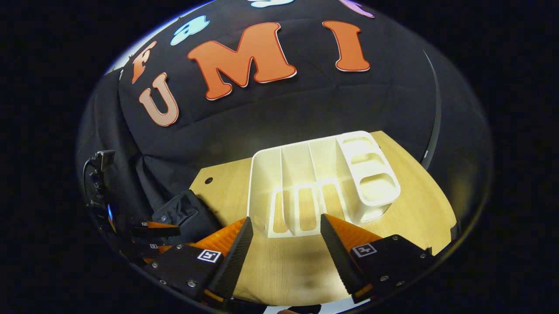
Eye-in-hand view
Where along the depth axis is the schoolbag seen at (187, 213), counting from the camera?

16.7 in

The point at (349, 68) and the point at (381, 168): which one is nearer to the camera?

The point at (381, 168)

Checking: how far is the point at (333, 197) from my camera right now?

15.9 in

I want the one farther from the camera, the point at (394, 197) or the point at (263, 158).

The point at (263, 158)

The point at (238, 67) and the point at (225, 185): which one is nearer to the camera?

The point at (238, 67)

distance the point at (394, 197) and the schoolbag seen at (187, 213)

25.6 in

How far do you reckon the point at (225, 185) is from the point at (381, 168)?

24.2 in

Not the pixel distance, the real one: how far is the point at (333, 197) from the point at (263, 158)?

10.1 in

